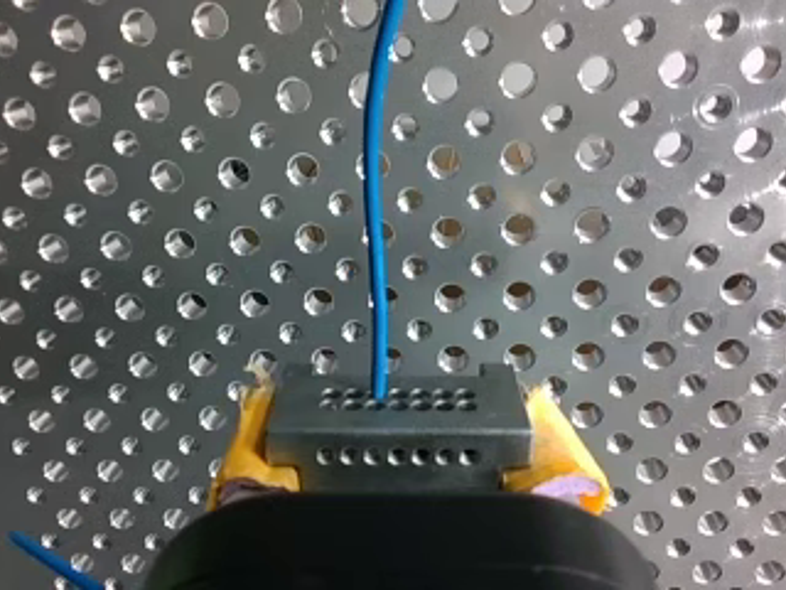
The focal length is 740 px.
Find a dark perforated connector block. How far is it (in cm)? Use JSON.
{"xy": [435, 438], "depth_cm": 11.3}
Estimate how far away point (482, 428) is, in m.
0.114
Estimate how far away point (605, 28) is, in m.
0.187
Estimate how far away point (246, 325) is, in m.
0.229
